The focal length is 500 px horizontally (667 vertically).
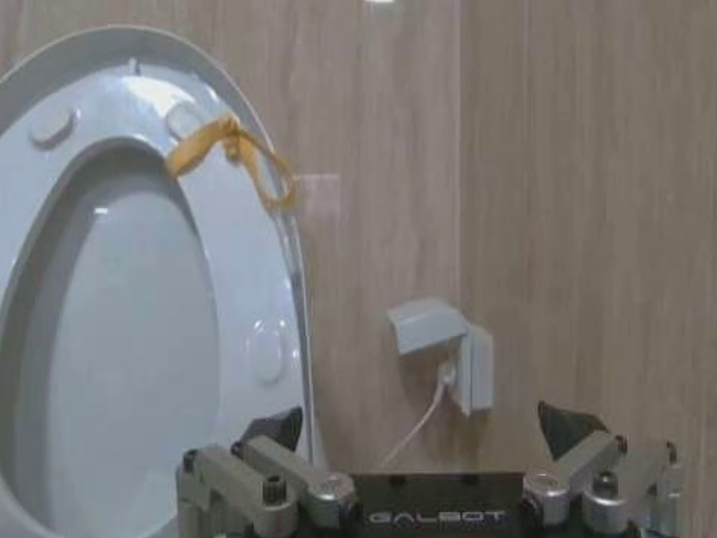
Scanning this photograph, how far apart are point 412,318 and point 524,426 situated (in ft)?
0.64

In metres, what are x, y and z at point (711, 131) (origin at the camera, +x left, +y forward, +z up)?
(-0.273, 0.356, 0.080)

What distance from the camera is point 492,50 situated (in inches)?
30.31

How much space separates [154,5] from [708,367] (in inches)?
32.64

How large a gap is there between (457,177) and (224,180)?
45.9 cm

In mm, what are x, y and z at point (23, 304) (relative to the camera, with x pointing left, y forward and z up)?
(330, 518, -27)

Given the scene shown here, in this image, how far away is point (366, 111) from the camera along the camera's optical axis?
849 mm

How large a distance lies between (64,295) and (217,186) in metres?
0.18

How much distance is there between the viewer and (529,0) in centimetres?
65.4

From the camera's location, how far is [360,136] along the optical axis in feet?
2.77

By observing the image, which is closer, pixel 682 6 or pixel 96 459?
pixel 682 6

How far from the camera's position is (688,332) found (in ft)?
1.24

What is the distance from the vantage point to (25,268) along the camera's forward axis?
51.8 cm

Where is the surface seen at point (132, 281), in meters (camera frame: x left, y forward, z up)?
(0.243, 0.560, -0.010)

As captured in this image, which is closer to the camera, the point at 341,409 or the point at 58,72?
the point at 58,72

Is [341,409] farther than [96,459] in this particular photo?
Yes

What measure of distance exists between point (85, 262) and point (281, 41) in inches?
16.76

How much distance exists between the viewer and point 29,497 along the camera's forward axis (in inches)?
19.62

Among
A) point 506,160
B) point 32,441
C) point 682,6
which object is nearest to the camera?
point 682,6

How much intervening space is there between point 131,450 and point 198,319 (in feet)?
0.40

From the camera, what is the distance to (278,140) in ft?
2.70

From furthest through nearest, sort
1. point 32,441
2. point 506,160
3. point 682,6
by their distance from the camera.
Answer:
point 506,160
point 32,441
point 682,6

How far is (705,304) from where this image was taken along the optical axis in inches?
14.20
